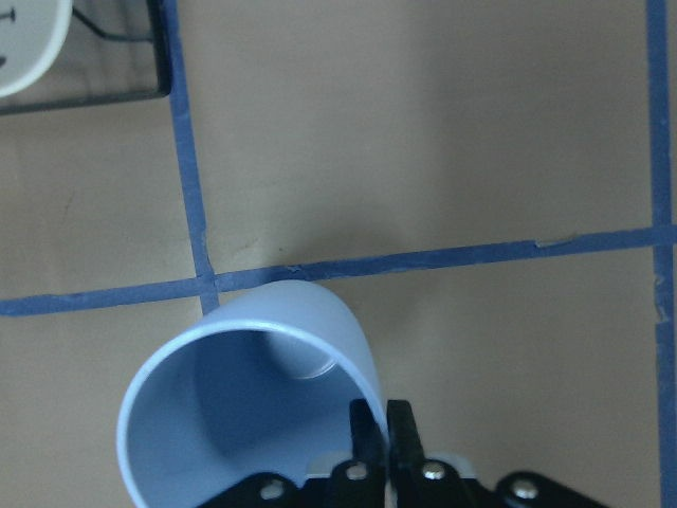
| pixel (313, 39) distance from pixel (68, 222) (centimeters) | 16.3 |
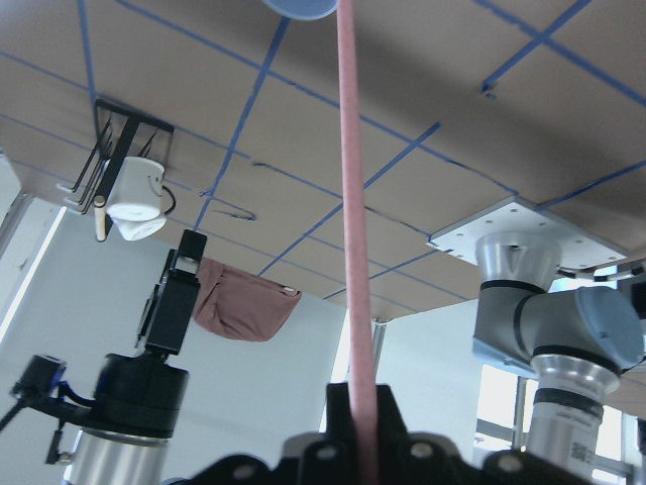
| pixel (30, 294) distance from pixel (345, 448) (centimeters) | 161.9 |
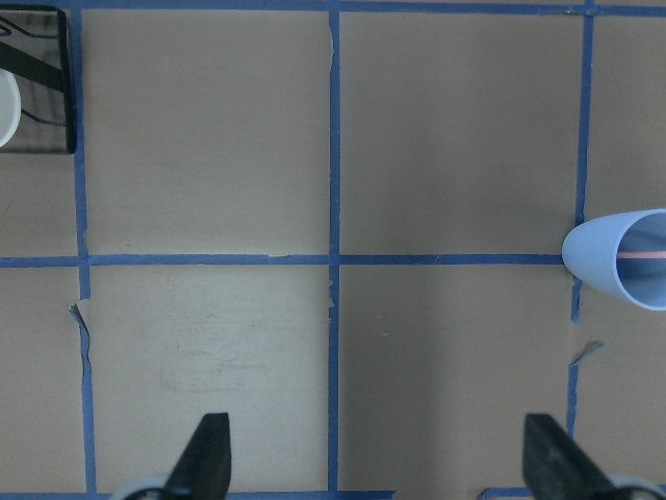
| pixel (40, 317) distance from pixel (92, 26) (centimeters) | 27.9 |
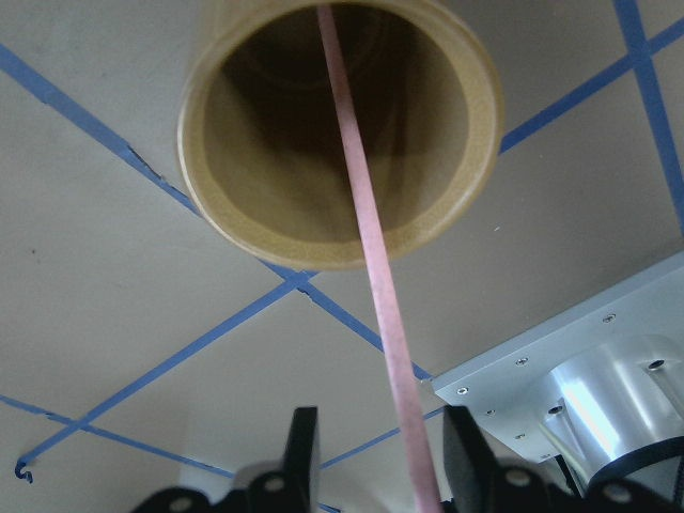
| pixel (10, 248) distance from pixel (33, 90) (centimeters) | 10.5 |
